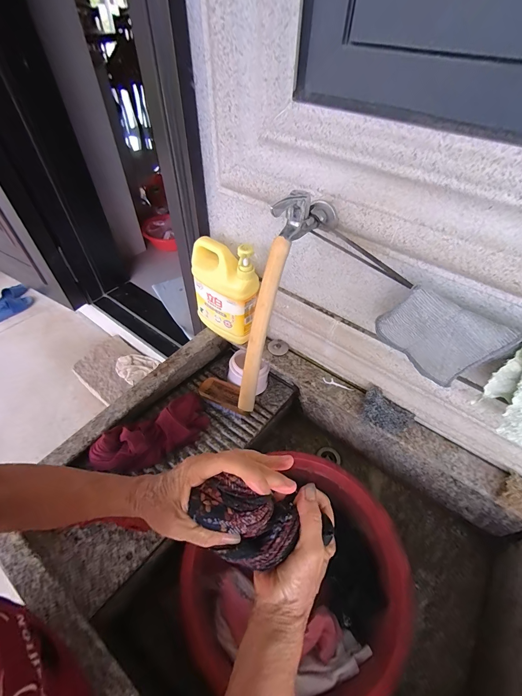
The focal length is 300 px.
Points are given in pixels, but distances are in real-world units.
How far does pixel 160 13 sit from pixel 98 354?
1.351 meters

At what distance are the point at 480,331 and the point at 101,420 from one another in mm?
624

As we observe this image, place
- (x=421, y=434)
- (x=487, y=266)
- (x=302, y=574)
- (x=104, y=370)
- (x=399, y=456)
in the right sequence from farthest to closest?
(x=104, y=370) > (x=399, y=456) > (x=421, y=434) > (x=487, y=266) > (x=302, y=574)

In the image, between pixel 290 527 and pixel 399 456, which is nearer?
pixel 290 527

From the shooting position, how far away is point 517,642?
0.474m

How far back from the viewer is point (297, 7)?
328 millimetres

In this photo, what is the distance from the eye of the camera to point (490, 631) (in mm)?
525

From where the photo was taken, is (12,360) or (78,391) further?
(12,360)

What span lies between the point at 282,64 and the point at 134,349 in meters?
1.345

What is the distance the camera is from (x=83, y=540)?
0.475 metres

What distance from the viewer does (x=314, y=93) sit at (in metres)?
0.375

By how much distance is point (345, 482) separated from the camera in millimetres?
617

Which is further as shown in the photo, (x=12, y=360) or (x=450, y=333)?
(x=12, y=360)

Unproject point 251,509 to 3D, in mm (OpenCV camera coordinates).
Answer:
(-8, 135, 252)

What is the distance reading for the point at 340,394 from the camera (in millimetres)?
631

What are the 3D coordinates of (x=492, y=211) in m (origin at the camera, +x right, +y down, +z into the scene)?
(0.251, -0.148, 0.326)

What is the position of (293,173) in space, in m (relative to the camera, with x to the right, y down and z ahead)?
(0.048, -0.254, 0.438)

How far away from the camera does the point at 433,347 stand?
40.6 centimetres

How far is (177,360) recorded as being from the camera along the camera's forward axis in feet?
2.206

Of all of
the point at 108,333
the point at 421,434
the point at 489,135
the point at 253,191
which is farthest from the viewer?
the point at 108,333

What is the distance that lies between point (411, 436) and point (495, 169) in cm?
44.5

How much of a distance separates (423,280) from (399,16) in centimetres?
28.3

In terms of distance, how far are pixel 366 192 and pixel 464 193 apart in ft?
0.370
